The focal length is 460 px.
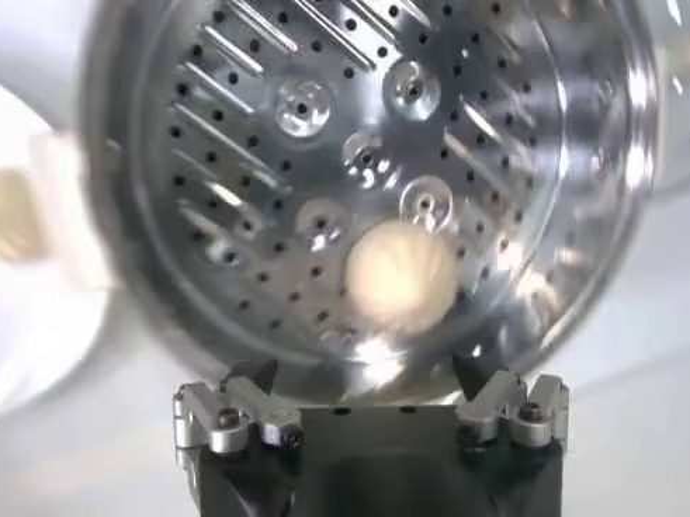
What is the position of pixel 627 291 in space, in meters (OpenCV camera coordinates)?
(0.339, 0.040, 0.544)

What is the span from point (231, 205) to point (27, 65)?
0.244 meters

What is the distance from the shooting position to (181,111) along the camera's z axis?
276 millimetres

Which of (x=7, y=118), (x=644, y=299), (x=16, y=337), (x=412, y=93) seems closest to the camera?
(x=412, y=93)

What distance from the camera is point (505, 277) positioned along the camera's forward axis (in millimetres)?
326

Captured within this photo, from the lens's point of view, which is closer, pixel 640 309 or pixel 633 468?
pixel 633 468

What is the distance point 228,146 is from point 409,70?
0.403 feet

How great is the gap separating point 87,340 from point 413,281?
31.1 cm

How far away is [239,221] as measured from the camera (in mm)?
297

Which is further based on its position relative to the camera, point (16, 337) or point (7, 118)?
point (16, 337)

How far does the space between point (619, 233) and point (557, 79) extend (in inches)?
4.24

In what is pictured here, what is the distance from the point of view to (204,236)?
29.5cm

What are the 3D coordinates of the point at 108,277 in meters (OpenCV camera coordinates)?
(-0.122, 0.010, 0.241)

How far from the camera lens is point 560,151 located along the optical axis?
0.309 metres

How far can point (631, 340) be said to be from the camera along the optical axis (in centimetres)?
56.2

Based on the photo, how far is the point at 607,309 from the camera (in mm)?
545

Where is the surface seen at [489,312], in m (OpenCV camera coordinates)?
(0.100, 0.037, 0.317)

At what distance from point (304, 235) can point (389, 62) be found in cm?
12.1

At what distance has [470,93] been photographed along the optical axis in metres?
0.302

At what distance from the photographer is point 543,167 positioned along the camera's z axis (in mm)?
316

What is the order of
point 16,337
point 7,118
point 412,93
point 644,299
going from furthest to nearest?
point 644,299 → point 16,337 → point 7,118 → point 412,93

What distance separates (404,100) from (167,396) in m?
0.368
